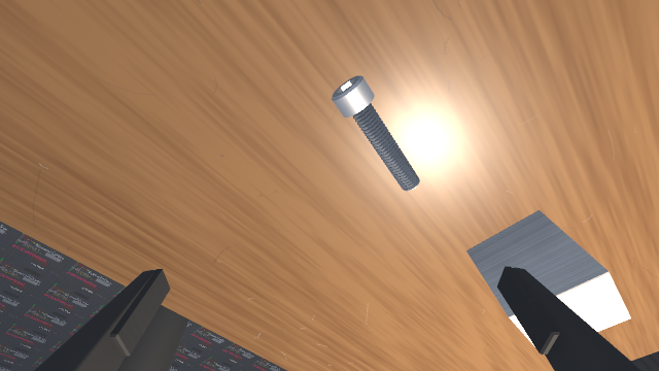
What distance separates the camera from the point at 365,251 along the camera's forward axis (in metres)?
0.212

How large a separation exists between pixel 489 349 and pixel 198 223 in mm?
302

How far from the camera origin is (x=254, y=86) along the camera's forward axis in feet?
0.484

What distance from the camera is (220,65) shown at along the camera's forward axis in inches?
5.58

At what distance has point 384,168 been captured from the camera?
176mm

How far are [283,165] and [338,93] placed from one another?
56mm

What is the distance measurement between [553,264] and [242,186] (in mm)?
193

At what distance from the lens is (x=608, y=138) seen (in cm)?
17.2

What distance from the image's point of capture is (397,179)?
16.5 cm

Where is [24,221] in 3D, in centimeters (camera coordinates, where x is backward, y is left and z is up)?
(-18.4, 19.5, -2.3)

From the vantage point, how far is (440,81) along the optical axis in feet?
0.494

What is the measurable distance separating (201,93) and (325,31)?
0.070 meters

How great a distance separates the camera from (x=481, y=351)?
29.1 cm

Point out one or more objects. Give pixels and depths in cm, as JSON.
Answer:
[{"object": "bolt", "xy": [374, 129], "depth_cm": 14.7}, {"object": "block", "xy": [552, 269], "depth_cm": 16.9}]

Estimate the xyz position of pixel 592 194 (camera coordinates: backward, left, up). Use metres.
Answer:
(-0.194, -0.177, -0.006)

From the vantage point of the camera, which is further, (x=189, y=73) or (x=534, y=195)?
(x=534, y=195)

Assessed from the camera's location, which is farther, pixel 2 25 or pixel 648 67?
pixel 648 67

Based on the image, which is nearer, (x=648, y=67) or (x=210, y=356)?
(x=648, y=67)
